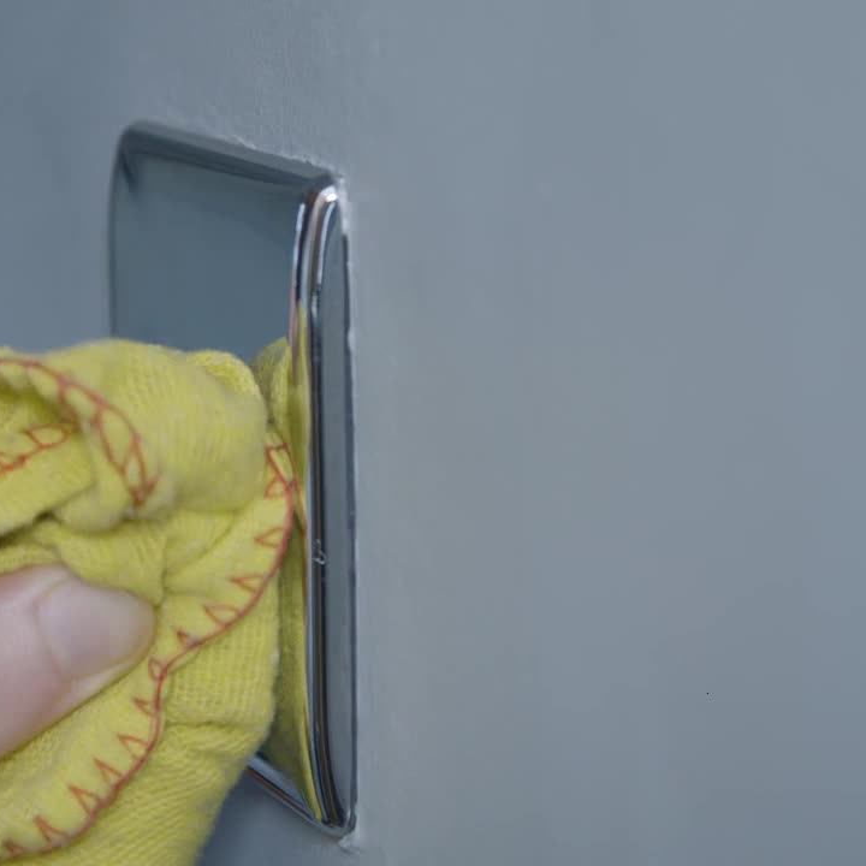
> how far away is pixel (472, 408) from the camera in this shot
(in inches)
9.3
> Looking at this photo, what's the depth of the chrome switch plate? (in inches)
10.4
> how far behind pixel (663, 245), depth-wise, is pixel (340, 184)? (in inches)
1.6
> Depth to pixel (407, 675), please. (in inches)
10.1
> For the log: distance between pixel (663, 245) and the chrome switch plate seen at (239, 302)? (in inches)
2.7
